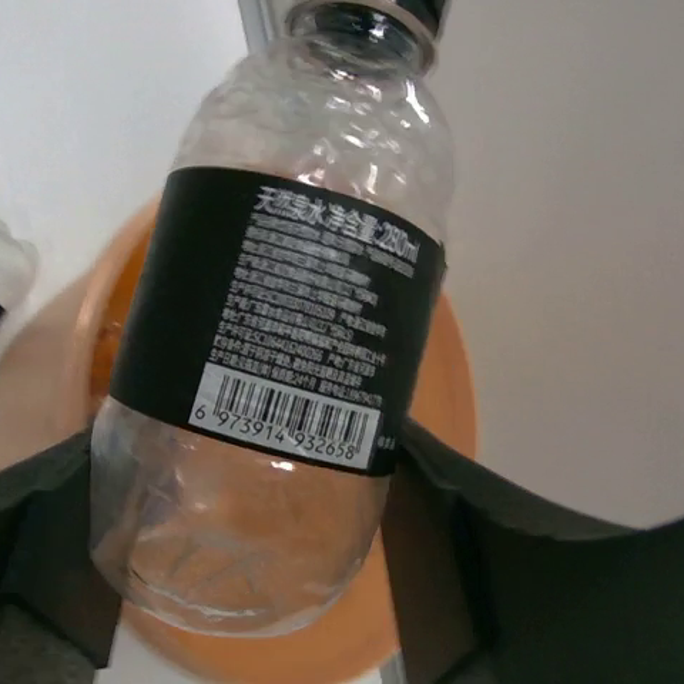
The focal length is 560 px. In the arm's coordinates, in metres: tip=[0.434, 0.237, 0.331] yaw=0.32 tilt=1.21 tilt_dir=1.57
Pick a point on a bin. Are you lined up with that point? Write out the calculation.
Bin: at (49, 385)
Spot straight below the gripper: (260, 409)
Gap right in the picture ≈ -0.026 m
Gap up in the picture ≈ 0.014 m
Picture right, in the arm's axes = (cos(yaw), sin(yaw)) = (cos(0.32), sin(0.32)) = (0.949, 0.315)
Picture up, in the arm's axes = (-sin(yaw), cos(yaw)) = (-0.315, 0.949)
Move = gap right · picture right + gap up · picture up = -0.026 · (0.949, 0.315) + 0.014 · (-0.315, 0.949) = (-0.029, 0.005) m
Target = tip + move = (0.434, 0.237) + (-0.029, 0.005) = (0.405, 0.242) m
Length of the move = √((-0.029)² + 0.005²) = 0.029 m
Lined up (within 0.02 m)? 0.029 ≥ 0.02, so no
